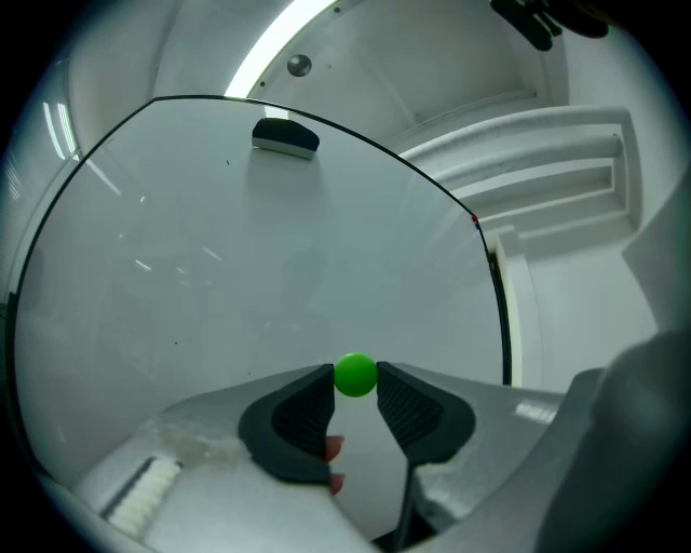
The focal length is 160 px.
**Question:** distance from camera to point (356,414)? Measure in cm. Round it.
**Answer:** That's 16 centimeters.

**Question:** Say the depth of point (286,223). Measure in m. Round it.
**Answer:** Depth: 0.20 meters.

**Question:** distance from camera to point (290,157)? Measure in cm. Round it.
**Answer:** I'd say 23 centimeters.

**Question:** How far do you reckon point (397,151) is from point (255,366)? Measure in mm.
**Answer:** Just about 1668 millimeters.

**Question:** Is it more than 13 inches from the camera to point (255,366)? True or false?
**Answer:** false

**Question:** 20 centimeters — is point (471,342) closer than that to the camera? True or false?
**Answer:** false

